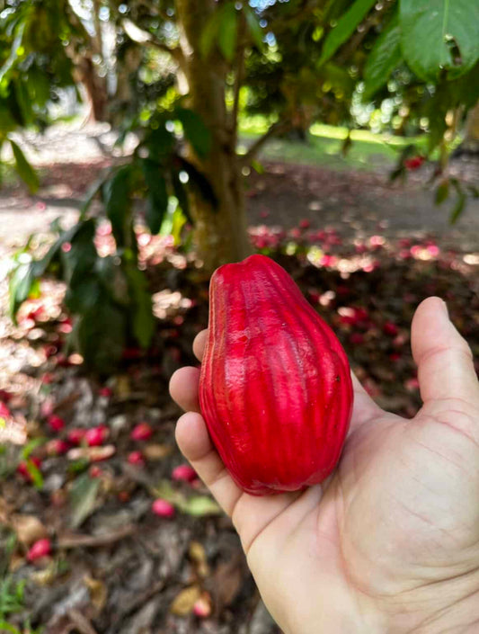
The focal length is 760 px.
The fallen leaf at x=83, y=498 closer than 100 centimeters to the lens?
No
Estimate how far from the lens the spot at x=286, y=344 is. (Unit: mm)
Approx. 1080 millimeters
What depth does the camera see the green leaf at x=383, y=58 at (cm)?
Approx. 105.5 centimeters
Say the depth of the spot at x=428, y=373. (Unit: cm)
Approx. 117.0 centimeters
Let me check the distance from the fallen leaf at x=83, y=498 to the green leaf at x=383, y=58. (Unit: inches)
Approx. 43.3 inches
